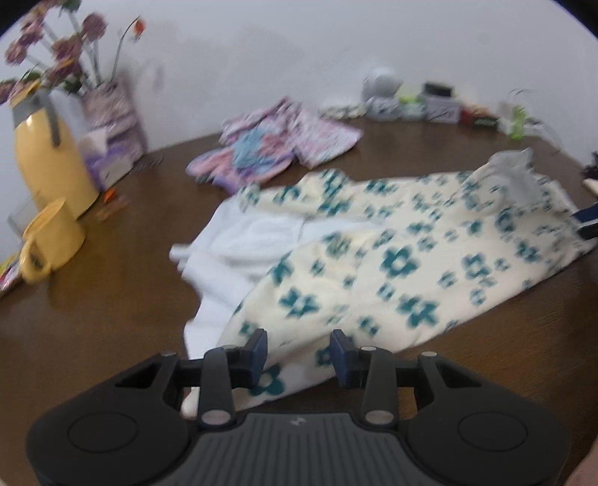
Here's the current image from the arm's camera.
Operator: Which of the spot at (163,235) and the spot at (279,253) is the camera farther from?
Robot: spot at (163,235)
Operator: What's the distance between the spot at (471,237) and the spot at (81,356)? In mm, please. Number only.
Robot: 409
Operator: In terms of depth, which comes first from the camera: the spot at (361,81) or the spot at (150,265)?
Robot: spot at (150,265)
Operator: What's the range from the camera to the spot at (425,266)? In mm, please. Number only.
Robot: 220
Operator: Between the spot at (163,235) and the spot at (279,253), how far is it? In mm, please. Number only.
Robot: 179
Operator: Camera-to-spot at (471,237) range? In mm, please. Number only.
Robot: 235
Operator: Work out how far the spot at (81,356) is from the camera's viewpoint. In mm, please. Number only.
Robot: 206
